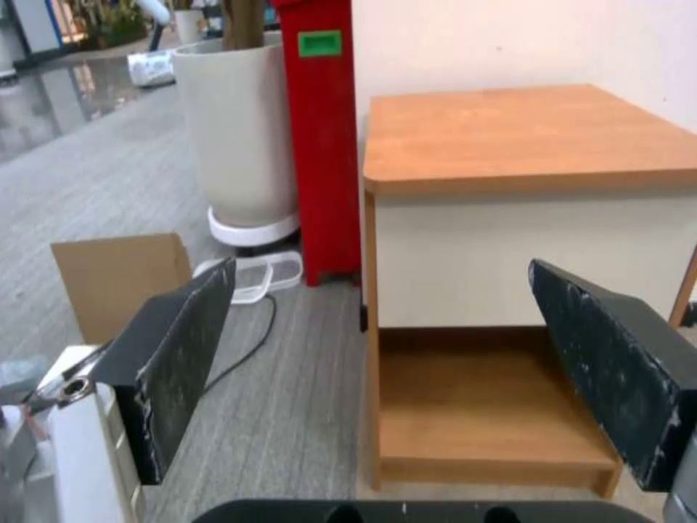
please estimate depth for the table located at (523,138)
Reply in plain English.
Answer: About 44.6 cm from the camera.
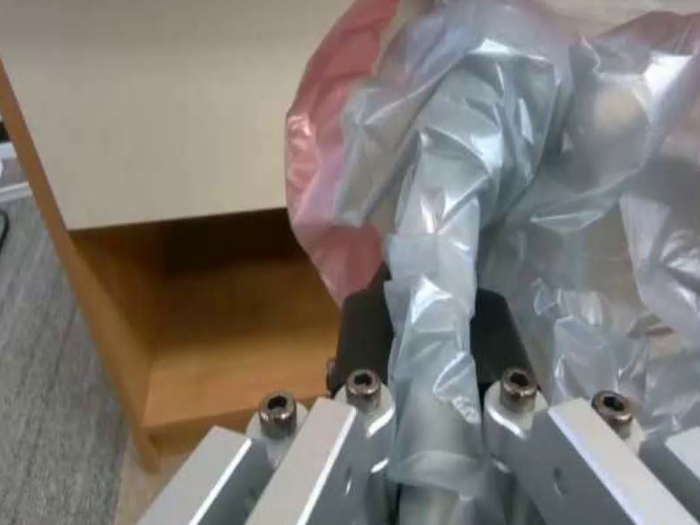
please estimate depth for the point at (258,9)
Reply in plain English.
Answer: About 28.7 cm from the camera.
